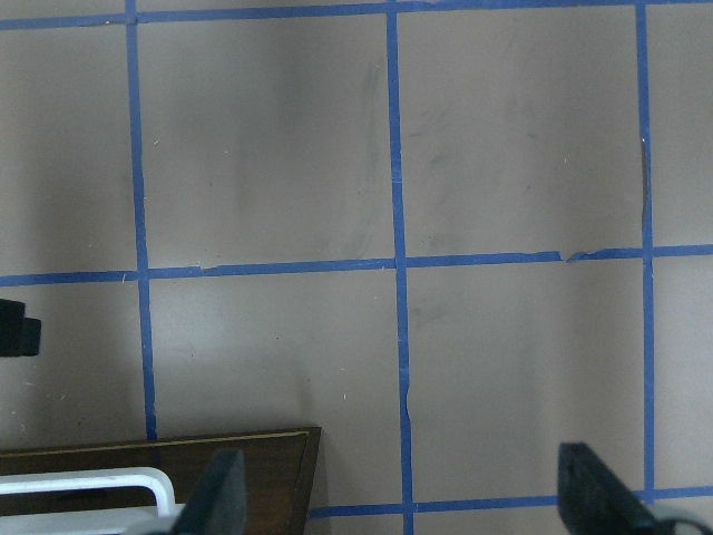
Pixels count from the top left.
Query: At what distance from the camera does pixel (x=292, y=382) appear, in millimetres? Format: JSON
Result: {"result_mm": 497}
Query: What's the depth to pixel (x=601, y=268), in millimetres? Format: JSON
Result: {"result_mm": 499}
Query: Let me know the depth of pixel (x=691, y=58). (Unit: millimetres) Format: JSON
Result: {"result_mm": 491}
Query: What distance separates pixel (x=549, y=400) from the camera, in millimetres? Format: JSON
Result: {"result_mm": 504}
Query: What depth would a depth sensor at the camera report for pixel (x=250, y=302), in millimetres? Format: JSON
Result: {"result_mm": 492}
